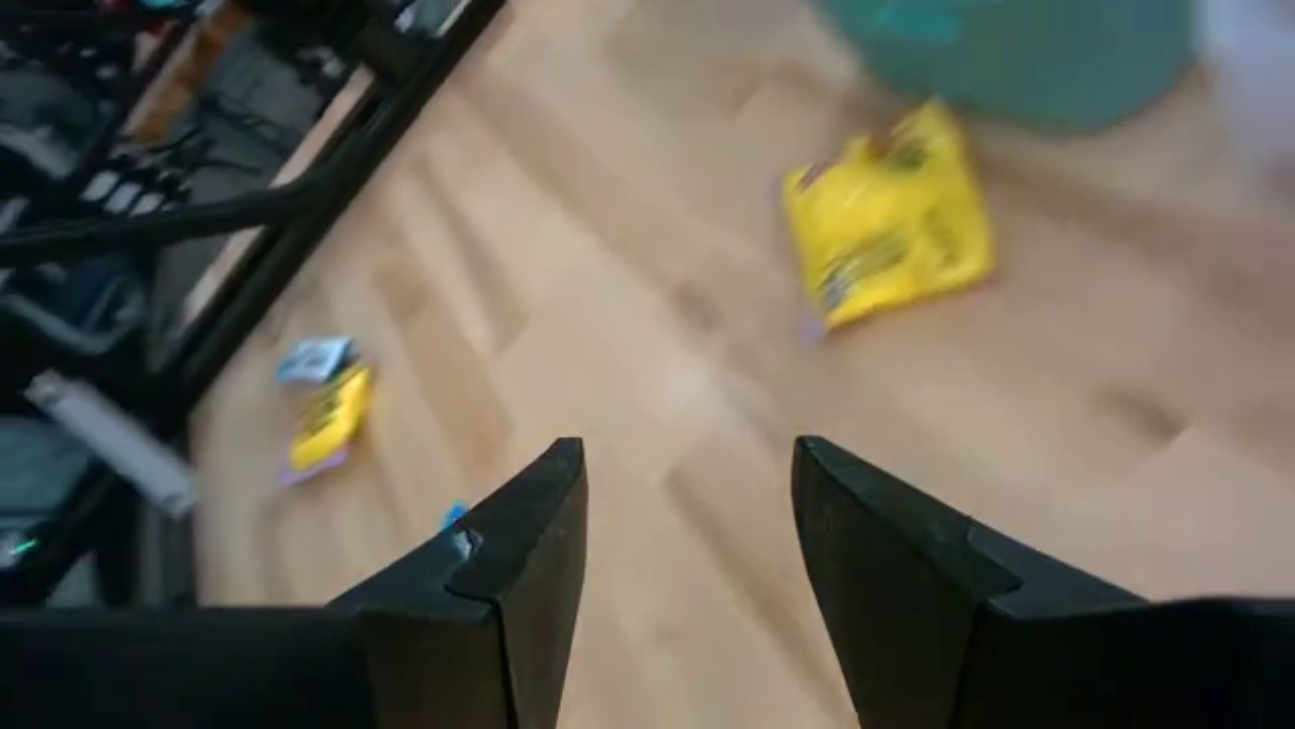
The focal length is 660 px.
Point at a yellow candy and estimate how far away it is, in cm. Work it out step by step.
Location: (887, 241)
Edge pixels: (793, 242), (978, 184)
Span in the image = √((978 - 793)² + (242 - 184)²) = 194 px
Real span ≈ 6.7 cm
Depth = focal length × real span / span in the image = 660 × 6.7 / 194 = 22.8 cm
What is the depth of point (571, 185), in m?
0.38
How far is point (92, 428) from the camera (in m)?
0.51
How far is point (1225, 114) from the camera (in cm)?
19.7
